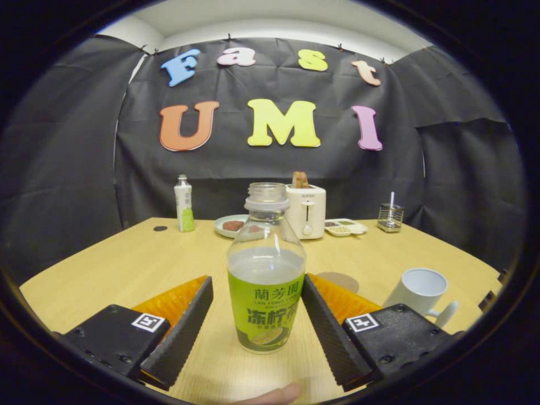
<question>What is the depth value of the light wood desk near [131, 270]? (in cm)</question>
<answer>26</answer>
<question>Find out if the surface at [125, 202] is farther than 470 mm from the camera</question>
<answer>Yep</answer>
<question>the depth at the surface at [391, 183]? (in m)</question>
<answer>0.83</answer>
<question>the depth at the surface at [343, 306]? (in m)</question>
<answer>0.09</answer>
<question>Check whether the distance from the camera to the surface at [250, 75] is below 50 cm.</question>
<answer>Nope</answer>
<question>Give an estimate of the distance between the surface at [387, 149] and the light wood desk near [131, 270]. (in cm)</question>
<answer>119</answer>
